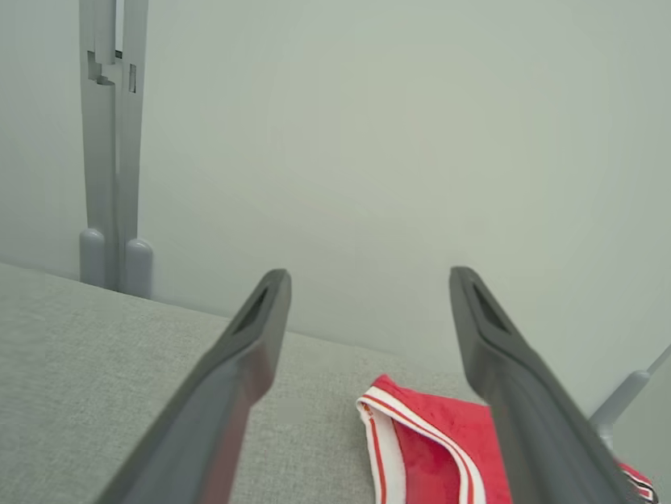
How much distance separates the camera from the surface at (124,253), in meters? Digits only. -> 0.659
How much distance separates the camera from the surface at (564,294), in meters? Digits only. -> 0.689
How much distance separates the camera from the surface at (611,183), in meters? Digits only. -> 0.585
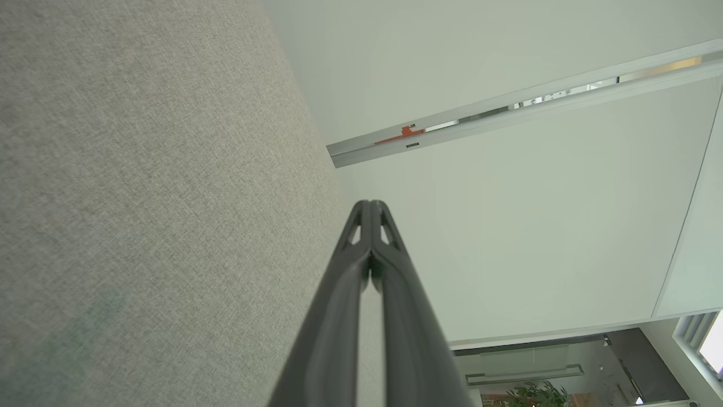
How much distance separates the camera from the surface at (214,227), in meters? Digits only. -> 0.192
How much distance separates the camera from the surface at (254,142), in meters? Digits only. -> 0.254
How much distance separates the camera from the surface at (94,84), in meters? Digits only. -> 0.138
